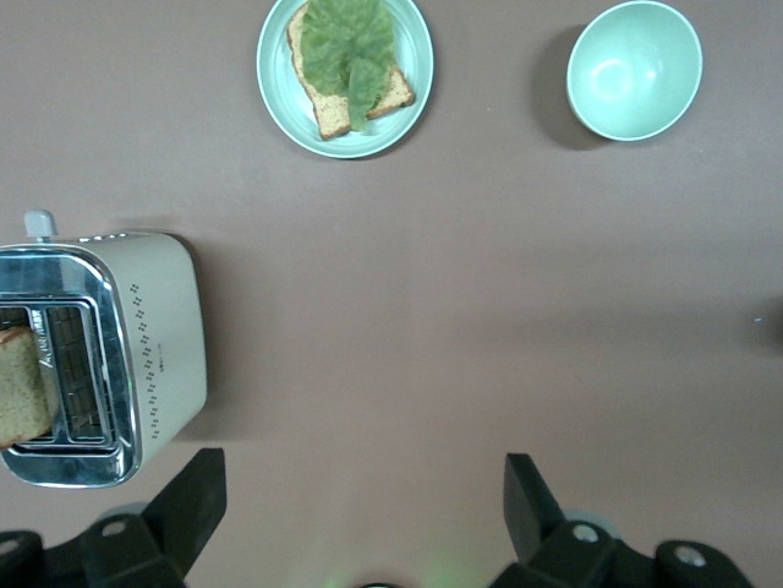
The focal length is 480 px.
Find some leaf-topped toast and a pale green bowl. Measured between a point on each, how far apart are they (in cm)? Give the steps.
Leaf-topped toast: at (345, 74), depth ≈ 52.1 cm
Pale green bowl: at (635, 69), depth ≈ 51.9 cm
Difference across the image ≈ 32.0 cm
Depth difference = 52.1 − 51.9 = 0.2 cm
Distance = √(difference across the image² + depth difference²) = √(32.0² + 0.2²) = 32.0 cm
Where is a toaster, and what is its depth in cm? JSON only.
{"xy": [99, 355], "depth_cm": 45.5}
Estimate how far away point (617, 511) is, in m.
0.65
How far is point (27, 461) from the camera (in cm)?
47.8
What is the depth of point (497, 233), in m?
0.58
